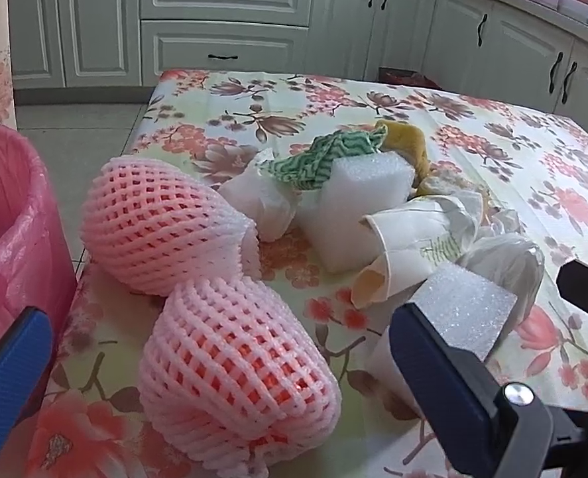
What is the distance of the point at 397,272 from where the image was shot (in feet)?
0.76

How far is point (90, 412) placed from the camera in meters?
0.19

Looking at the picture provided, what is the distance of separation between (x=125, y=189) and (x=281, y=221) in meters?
0.11

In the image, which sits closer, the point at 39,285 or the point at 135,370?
the point at 39,285

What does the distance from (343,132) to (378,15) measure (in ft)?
5.40

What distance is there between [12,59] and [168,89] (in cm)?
162.9

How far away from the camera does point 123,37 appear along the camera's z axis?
1.51 meters

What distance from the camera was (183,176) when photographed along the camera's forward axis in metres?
0.24

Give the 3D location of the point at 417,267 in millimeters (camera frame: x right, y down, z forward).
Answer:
(76, 18, 241)

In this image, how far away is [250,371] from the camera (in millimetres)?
158

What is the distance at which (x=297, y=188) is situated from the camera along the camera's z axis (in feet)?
0.96

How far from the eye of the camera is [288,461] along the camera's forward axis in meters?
0.19

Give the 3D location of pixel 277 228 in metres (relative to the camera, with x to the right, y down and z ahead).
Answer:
(-0.011, -0.007, 0.283)

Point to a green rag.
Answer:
(323, 158)

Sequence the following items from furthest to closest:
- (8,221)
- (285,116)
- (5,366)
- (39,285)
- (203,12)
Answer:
(203,12)
(285,116)
(8,221)
(39,285)
(5,366)

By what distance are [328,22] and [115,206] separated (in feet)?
5.54

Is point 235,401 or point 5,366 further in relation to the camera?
point 235,401

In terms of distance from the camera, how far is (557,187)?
0.46 metres
